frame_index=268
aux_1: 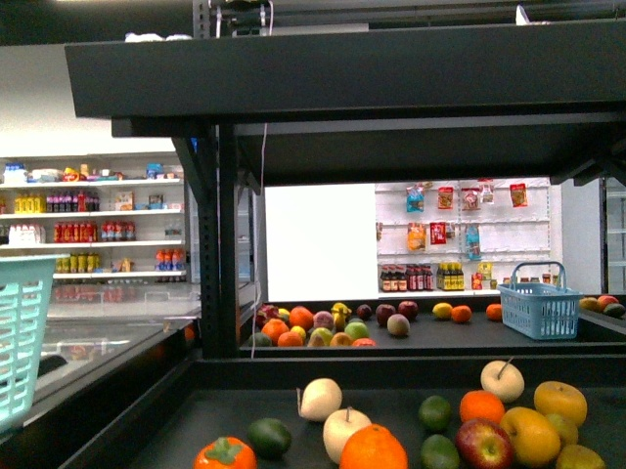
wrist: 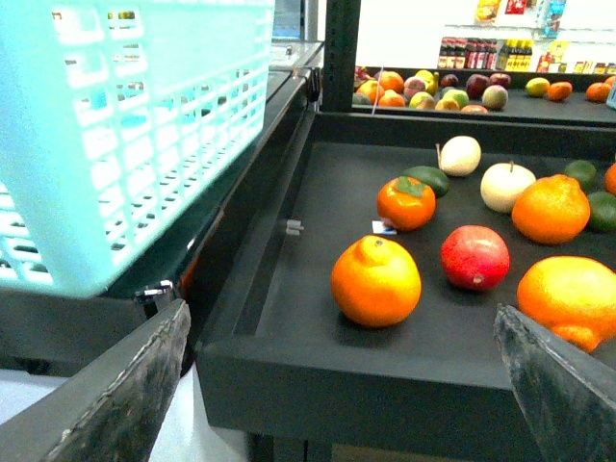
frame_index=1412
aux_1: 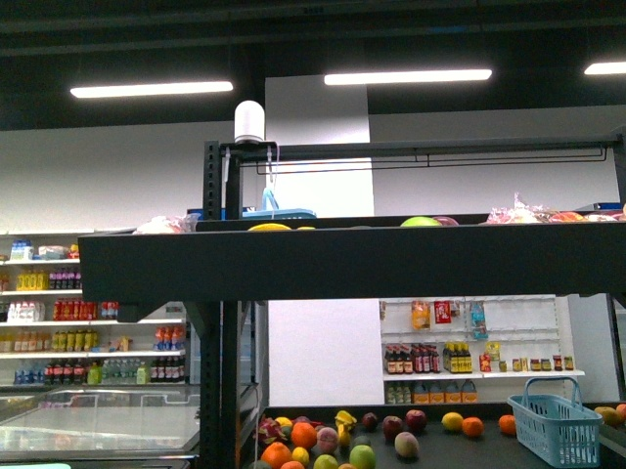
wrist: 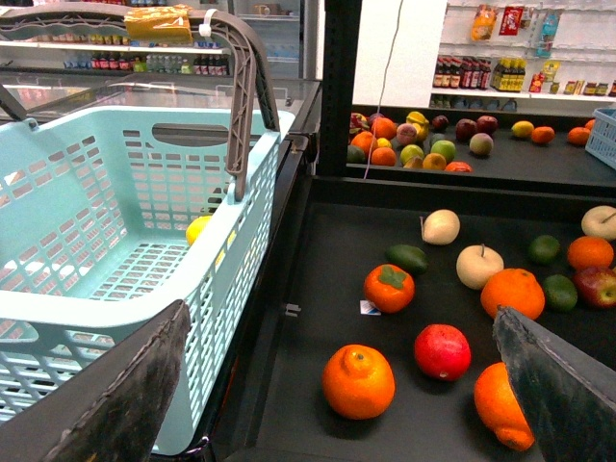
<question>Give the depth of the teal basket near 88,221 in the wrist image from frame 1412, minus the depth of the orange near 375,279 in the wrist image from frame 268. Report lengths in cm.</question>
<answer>8.0 cm</answer>
